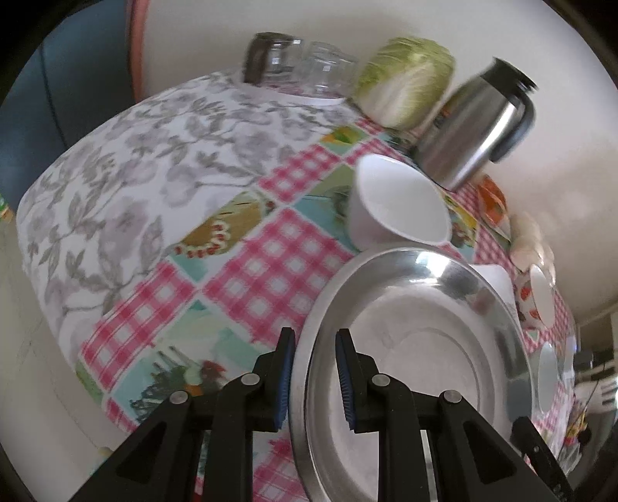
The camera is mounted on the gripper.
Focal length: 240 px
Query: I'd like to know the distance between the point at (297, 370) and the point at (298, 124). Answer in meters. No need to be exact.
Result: 0.35 m.
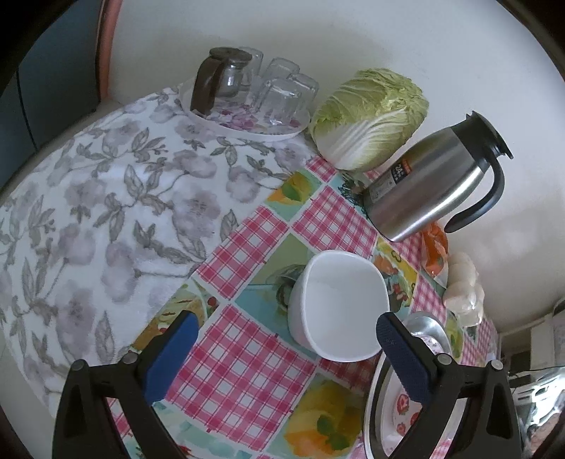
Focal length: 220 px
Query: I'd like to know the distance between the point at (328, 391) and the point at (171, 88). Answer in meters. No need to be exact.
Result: 0.59 m.
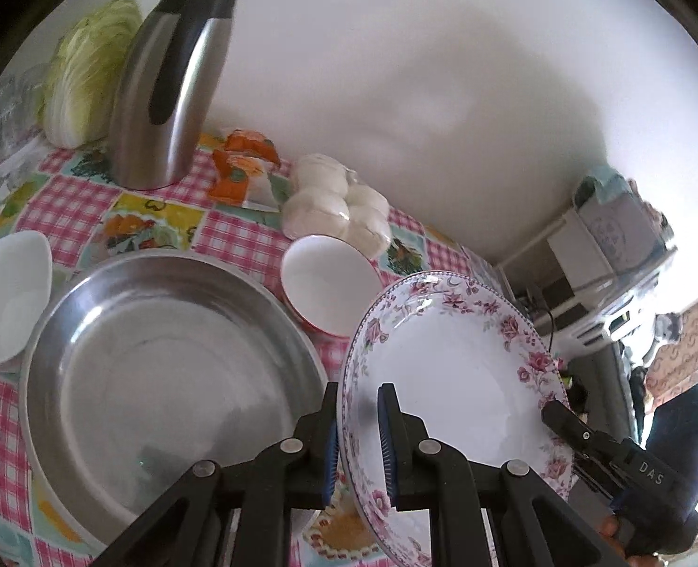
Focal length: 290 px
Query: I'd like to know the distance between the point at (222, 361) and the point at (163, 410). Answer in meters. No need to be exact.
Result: 0.06 m.
